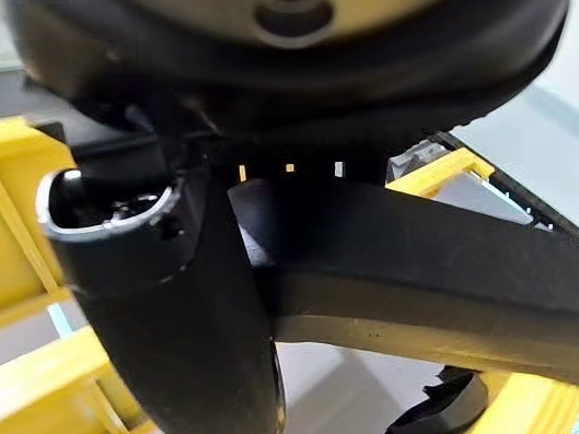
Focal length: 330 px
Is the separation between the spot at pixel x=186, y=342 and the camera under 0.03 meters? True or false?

False.

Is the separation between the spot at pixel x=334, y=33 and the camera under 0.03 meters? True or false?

False.

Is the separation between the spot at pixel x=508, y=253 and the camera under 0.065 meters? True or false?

False.

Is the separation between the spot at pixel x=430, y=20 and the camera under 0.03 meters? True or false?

False.

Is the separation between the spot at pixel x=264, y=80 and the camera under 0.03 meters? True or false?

False.

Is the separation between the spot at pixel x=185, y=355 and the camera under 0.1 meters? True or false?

True.

